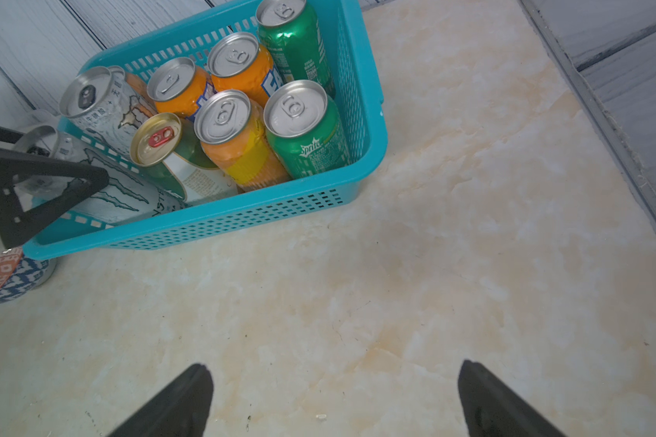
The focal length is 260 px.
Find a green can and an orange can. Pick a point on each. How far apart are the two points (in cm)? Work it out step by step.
Green can: at (306, 137), depth ~ 20.1 cm
Orange can: at (241, 67), depth ~ 23.9 cm
Gap across the image ~ 9.6 cm
Depth gap = 23.9 - 20.1 = 3.8 cm
Distance = sqrt(gap across the image**2 + depth gap**2) = sqrt(9.6**2 + 3.8**2) = 10.3 cm
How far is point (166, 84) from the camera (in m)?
0.254
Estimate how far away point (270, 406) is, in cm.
24.3
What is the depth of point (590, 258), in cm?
22.8
